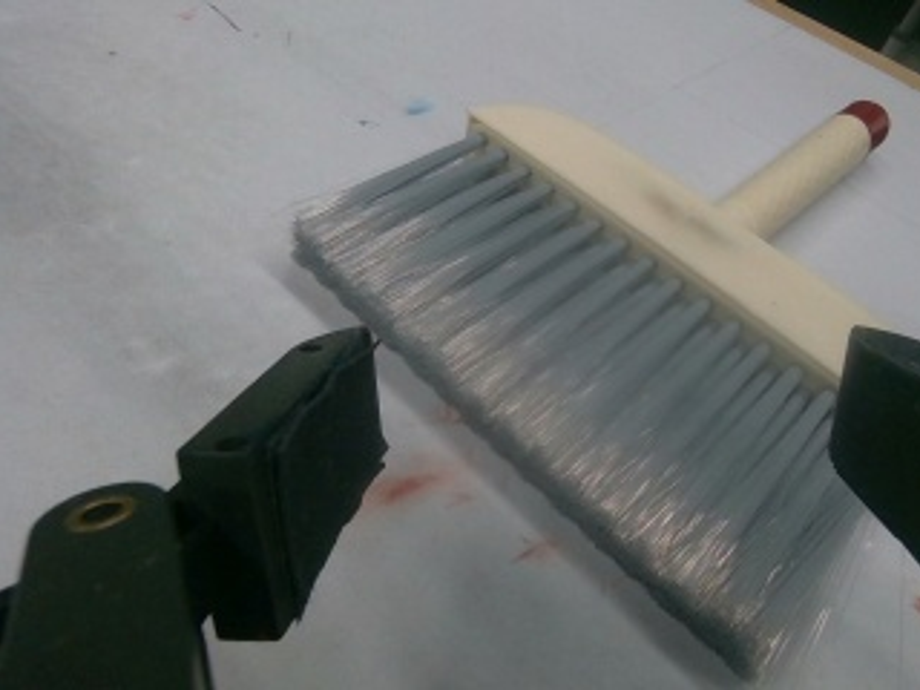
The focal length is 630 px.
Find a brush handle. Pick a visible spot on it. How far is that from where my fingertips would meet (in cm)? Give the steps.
Where the fingertips would meet: pixel (606, 381), depth ~ 11.2 cm
Brush handle: pixel (826, 153), depth ~ 23.5 cm
Ahead = object depth - fingertip depth = 23.5 - 11.2 = 12.3 cm
Right of the fingertips ~ 9.3 cm
Down from the fingertips ~ -7.8 cm
Distance = sqrt(ahead**2 + right**2 + down**2) = sqrt(12.3**2 + 9.3**2 + (-7.8)**2) = 17.3 cm
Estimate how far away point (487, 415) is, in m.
0.14
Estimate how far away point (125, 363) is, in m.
0.14
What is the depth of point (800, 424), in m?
0.15
